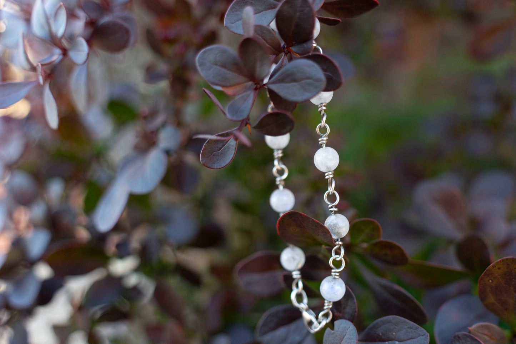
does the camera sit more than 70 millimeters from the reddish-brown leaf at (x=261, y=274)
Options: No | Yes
Yes

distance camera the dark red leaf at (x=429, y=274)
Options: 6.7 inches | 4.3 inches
4.3 inches

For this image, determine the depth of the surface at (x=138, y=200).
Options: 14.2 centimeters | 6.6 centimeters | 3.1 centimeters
14.2 centimeters

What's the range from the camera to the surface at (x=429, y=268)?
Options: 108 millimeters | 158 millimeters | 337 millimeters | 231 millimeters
108 millimeters

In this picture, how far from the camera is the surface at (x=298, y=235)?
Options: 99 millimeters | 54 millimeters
99 millimeters

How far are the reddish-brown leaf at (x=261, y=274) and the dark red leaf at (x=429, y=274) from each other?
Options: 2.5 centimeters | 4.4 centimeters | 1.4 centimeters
4.4 centimeters

